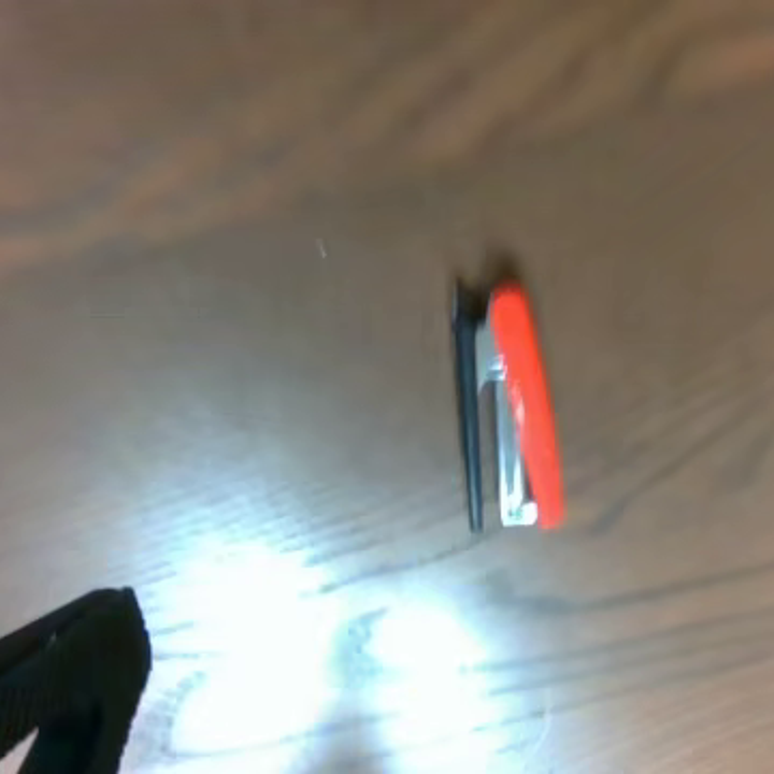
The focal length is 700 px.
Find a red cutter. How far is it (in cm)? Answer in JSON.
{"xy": [497, 355], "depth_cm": 28.5}
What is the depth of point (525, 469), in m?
0.297
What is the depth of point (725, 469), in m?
0.330
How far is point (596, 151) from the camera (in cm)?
28.8
